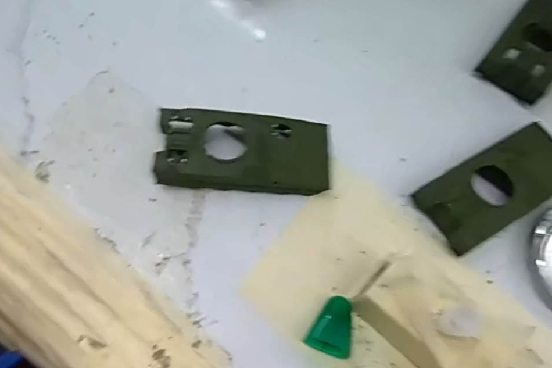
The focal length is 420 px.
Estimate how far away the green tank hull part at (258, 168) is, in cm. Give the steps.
Edge pixels: (156, 152), (328, 163)
Real size: about 10.5 cm
Size in the image = sqrt((328 - 156)^2 + (163 - 152)^2) = 172 px
Distance from the camera = focal length * real size / size in the image = 420 * 10.5 / 172 = 25.6 cm
